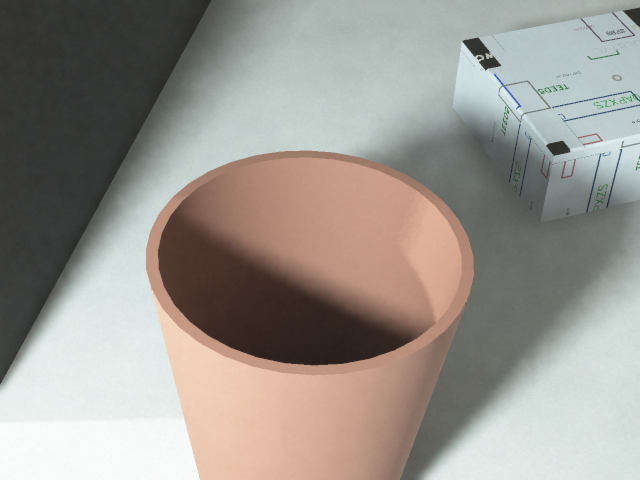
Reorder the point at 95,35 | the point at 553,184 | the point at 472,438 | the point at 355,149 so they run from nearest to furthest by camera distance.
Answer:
the point at 472,438, the point at 95,35, the point at 553,184, the point at 355,149

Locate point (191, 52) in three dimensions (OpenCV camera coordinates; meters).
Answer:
(-0.053, -0.077, 0.547)

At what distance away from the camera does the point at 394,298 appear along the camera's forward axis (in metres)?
0.37

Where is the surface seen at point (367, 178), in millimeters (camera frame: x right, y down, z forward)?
(13, -17, 358)

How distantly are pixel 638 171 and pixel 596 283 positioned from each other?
4.9 centimetres

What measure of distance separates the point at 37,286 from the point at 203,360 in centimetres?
13.2

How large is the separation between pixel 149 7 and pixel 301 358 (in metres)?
0.16

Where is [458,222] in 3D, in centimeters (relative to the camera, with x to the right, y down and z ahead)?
(3.5, -0.4, 34.2)

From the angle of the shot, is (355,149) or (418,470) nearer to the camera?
(418,470)

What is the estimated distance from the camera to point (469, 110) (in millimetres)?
512

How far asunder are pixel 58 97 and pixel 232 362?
0.14 m

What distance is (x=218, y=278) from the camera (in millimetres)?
368

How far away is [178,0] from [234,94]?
0.04 metres

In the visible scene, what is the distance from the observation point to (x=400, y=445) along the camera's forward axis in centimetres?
34.5

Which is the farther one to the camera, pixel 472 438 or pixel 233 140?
pixel 233 140

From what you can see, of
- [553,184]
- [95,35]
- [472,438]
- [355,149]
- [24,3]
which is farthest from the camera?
[355,149]

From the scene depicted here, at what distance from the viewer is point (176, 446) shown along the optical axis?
1.298 feet

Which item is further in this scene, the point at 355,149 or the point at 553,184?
the point at 355,149

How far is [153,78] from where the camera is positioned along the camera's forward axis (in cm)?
51.2

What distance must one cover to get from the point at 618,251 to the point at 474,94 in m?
0.08

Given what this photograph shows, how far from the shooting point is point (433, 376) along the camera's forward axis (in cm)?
33.1

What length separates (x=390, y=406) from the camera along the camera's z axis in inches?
12.64

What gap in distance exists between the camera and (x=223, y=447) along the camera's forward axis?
33.7 centimetres
